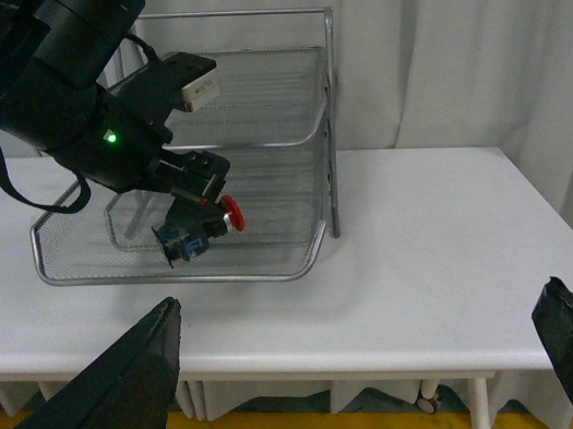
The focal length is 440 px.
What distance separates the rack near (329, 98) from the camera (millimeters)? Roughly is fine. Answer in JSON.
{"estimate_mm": 485}
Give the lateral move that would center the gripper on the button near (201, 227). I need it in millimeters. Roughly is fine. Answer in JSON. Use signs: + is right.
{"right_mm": -96}
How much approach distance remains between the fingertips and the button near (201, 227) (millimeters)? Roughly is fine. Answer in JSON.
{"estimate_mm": 230}
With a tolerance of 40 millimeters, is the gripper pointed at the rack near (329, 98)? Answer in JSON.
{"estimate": false}
